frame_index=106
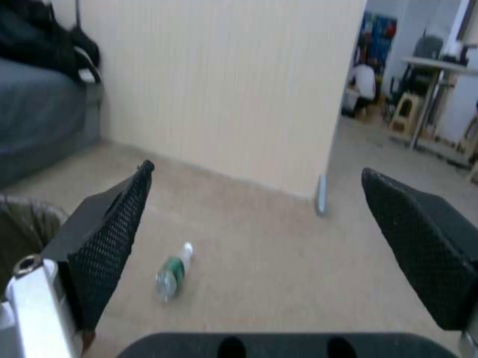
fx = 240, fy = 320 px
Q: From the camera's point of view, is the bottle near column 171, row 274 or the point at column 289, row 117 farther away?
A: Looks like the point at column 289, row 117.
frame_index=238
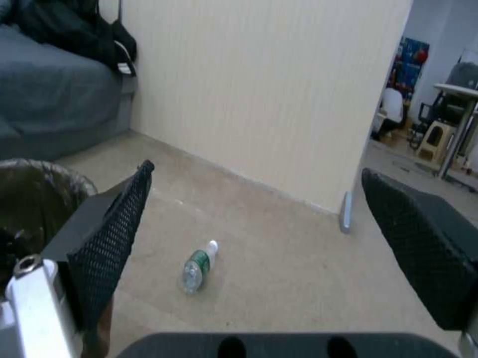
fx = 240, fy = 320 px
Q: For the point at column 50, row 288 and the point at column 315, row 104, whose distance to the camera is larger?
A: The point at column 315, row 104 is further.
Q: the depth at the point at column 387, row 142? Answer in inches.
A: The camera is 150.0 inches from the point at column 387, row 142.
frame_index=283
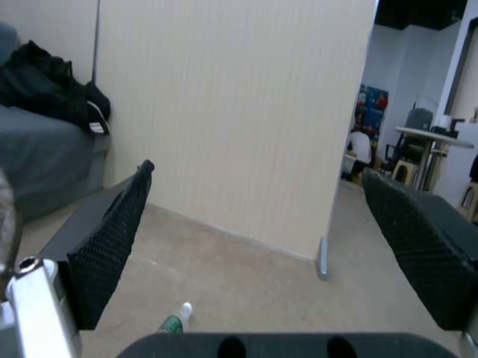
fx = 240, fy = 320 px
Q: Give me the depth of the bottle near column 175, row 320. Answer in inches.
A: Depth: 24.0 inches.
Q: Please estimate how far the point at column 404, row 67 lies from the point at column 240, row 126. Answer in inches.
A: About 244.2 inches.
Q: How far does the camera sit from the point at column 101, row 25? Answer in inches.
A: I'd estimate 47.4 inches.
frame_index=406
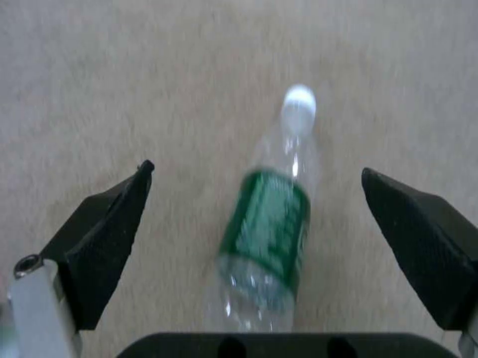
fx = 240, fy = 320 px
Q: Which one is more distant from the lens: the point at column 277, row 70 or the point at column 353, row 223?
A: That would be the point at column 277, row 70.
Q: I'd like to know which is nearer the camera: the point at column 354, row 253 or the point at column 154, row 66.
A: It's the point at column 354, row 253.
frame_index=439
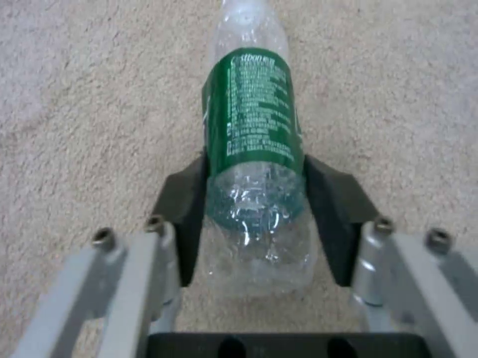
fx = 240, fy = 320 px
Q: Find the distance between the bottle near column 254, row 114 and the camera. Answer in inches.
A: About 4.5 inches from the camera.
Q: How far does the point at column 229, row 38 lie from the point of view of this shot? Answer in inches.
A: The camera is 5.3 inches from the point at column 229, row 38.
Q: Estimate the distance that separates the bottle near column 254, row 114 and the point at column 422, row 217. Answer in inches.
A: I'd say 4.7 inches.
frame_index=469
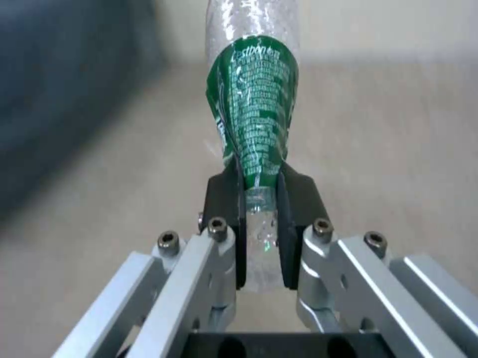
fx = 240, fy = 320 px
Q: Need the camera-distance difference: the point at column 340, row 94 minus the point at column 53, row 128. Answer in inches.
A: My estimate is 3.7 inches.
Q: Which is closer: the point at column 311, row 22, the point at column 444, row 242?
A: It's the point at column 444, row 242.
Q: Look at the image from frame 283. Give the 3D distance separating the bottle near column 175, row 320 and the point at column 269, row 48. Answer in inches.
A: Straight line: 37.1 inches.
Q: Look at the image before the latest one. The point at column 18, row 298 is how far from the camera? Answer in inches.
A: The depth is 5.9 inches.
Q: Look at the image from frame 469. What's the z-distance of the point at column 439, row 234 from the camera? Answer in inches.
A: Maybe 13.4 inches.
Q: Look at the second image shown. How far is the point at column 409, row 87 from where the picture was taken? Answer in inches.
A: Around 209.4 inches.
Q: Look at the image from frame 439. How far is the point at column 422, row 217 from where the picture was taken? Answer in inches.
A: Estimated at 5.9 inches.
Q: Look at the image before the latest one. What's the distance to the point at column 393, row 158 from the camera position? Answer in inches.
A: Estimated at 6.4 inches.
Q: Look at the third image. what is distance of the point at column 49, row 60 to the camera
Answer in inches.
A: That's 44.0 inches.
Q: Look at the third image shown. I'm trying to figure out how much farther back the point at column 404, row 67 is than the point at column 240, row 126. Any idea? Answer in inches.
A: 176.1 inches, approximately.
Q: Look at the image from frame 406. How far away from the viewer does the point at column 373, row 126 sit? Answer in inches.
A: Estimated at 8.3 inches.
